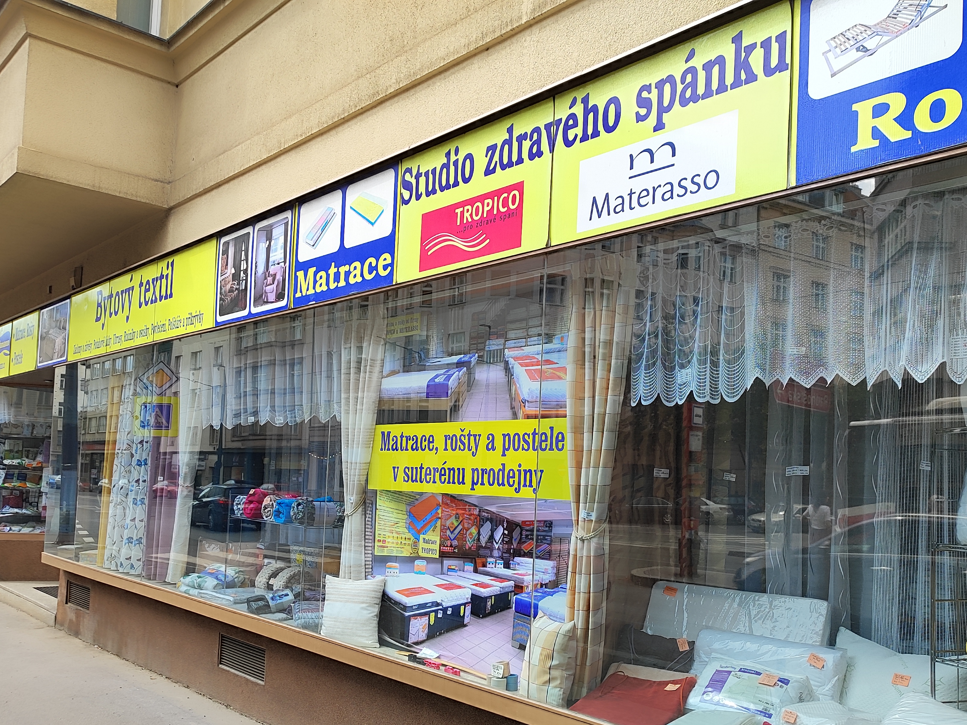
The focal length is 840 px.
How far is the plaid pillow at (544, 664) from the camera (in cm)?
377.0
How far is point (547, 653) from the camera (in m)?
3.710
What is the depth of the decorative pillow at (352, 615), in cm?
493.9
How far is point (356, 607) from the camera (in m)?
4.874
